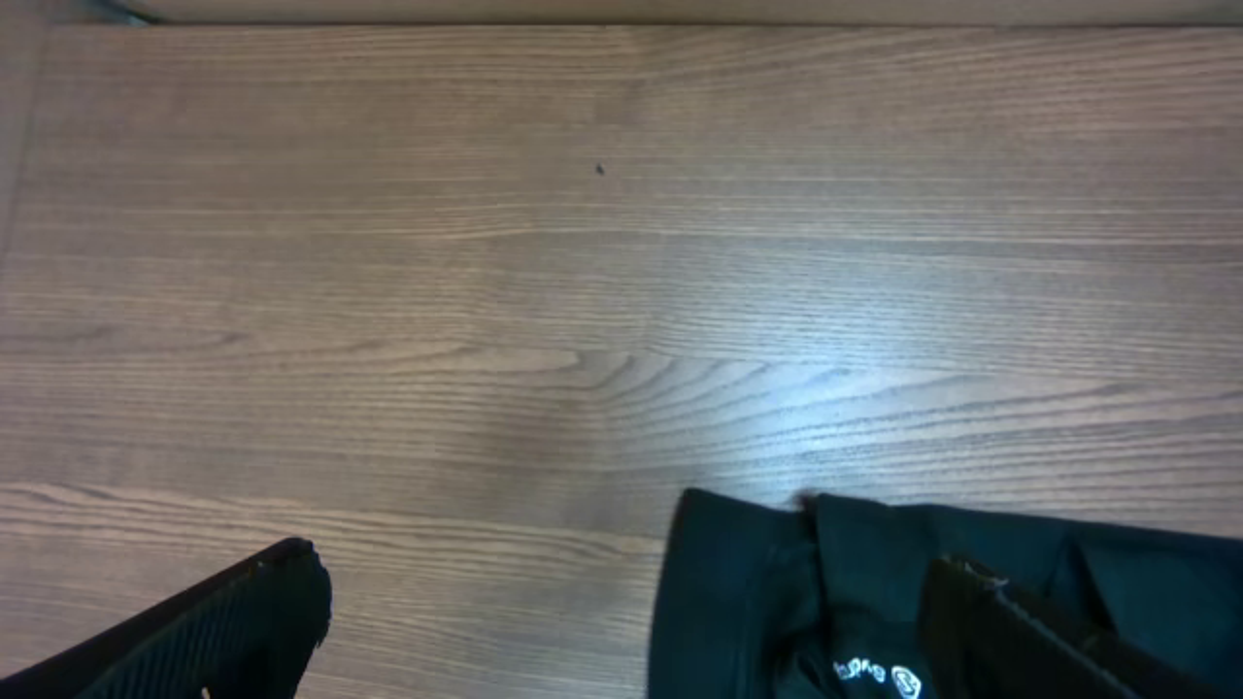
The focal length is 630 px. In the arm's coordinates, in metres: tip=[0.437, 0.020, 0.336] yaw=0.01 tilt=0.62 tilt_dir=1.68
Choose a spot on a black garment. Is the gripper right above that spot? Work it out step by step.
Black garment: pixel (787, 600)
Where the gripper would land: (655, 478)
Error right in the picture ≈ 0.084 m
Error up in the picture ≈ -0.075 m
Picture right, in the arm's axes = (cos(yaw), sin(yaw)) = (cos(0.01), sin(0.01)) = (1.000, 0.010)
Picture up, in the arm's axes = (-sin(yaw), cos(yaw)) = (-0.010, 1.000)
Move = error right × picture right + error up × picture up = 0.084 × (1.000, 0.010) + (-0.075) × (-0.010, 1.000) = (0.085, -0.074) m
Target = tip + move = (0.437, 0.020) + (0.085, -0.074) = (0.522, -0.054) m
Distance to move = √(0.085² + (-0.074)²) = 0.113 m
Lined up (within 0.02 m)? 0.113 ≥ 0.02, so no
